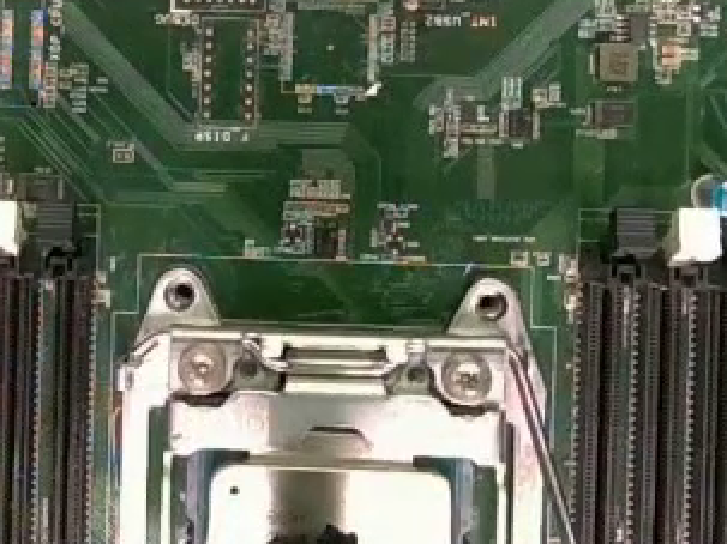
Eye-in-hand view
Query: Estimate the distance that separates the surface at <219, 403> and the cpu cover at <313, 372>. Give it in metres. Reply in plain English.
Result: As the crow flies, the surface at <219, 403> to the cpu cover at <313, 372> is 0.017 m.
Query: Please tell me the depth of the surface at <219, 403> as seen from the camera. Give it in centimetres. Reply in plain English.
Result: The distance between the lens and the surface at <219, 403> is 16.9 cm.
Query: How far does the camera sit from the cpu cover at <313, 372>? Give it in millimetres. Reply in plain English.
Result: The cpu cover at <313, 372> has a depth from the camera of 169 mm.
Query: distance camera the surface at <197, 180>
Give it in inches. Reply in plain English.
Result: In this image, the depth of the surface at <197, 180> is roughly 6.7 in.
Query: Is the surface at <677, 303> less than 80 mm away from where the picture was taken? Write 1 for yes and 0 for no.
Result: 0
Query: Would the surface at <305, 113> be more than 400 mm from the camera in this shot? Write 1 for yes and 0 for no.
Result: 0
